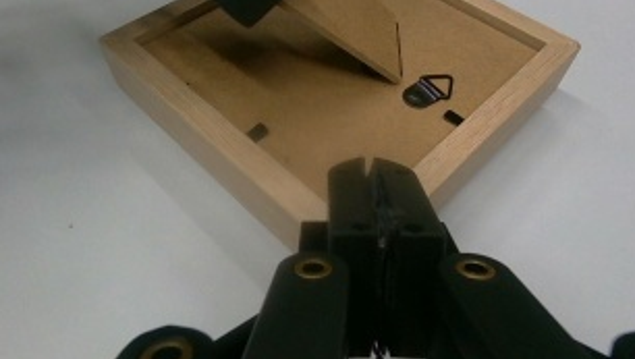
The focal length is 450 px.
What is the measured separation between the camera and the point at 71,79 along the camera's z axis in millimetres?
186

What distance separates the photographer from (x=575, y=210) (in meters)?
0.152

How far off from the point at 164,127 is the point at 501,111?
11.5 centimetres

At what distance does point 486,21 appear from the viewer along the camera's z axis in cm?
16.6

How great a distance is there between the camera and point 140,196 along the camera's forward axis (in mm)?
154

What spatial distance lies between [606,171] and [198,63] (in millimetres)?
150

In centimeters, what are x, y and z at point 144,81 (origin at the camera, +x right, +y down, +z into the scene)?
(-5.6, -3.1, 14.6)

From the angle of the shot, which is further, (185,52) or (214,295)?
(185,52)

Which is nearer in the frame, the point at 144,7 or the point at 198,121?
the point at 198,121

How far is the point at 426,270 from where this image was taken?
0.074 m

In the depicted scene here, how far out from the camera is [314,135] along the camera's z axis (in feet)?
0.444

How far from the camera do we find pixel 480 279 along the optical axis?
69 millimetres

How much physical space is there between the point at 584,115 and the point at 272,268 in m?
0.137

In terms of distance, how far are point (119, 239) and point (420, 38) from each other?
0.124 meters

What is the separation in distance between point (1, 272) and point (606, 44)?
255mm

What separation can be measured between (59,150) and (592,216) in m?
0.189

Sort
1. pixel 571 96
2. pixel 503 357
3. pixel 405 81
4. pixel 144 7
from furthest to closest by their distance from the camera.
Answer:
pixel 144 7 → pixel 571 96 → pixel 405 81 → pixel 503 357

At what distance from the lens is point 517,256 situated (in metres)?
0.142

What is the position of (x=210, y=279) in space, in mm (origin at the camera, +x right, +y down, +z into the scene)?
(-32, 30, 137)

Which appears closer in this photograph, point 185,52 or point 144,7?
point 185,52

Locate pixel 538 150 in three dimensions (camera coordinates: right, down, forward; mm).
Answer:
(83, -11, 167)

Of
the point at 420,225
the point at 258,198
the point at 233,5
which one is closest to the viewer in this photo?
the point at 420,225

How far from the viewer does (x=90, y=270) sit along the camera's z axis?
13.8 cm
